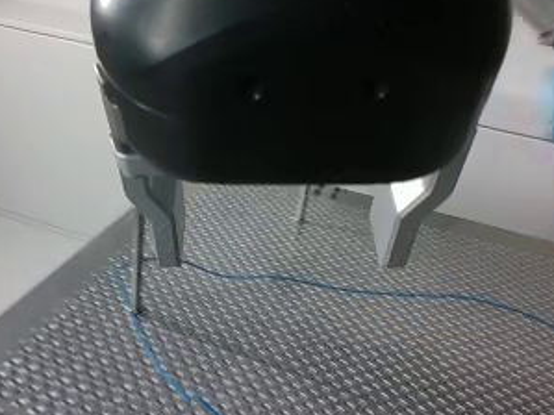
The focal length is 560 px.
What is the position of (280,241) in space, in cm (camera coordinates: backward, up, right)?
(-85.1, -5.2, 0.6)

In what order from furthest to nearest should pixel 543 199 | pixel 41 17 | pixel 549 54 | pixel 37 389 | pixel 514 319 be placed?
pixel 41 17
pixel 549 54
pixel 543 199
pixel 514 319
pixel 37 389

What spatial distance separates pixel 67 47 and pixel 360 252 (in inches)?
45.94

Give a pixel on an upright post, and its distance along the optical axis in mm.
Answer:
(139, 265), 630 mm

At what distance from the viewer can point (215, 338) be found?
25.46 inches

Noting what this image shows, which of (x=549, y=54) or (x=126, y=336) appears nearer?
(x=126, y=336)

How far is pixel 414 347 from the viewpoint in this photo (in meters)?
0.688

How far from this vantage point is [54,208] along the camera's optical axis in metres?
1.896

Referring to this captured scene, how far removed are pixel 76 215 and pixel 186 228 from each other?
117.3 cm

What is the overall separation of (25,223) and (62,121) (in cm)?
46.3

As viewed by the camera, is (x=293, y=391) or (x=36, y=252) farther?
(x=36, y=252)

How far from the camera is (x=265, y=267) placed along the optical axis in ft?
2.581

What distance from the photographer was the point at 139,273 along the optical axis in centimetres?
63.5

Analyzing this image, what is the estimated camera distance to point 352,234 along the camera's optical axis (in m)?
0.901

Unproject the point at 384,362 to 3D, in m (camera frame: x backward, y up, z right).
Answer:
(-0.656, -0.179, 0.124)

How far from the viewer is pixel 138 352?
60.8 cm

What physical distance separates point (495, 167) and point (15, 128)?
56.67 inches

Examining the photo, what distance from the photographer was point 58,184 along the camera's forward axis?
184.2cm
